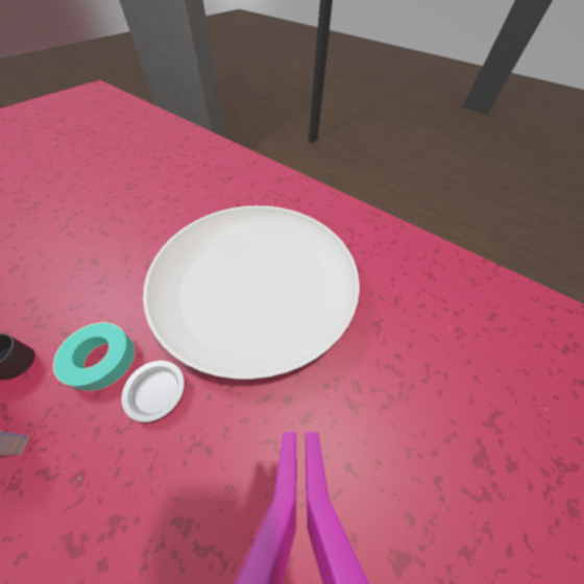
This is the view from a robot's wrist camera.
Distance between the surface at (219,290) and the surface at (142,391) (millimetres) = 127mm
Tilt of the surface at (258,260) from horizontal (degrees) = 0°
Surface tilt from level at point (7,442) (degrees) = 90°
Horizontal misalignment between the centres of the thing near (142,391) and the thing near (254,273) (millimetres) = 148mm
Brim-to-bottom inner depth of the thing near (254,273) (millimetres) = 25mm
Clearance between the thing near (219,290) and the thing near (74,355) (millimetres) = 26mm
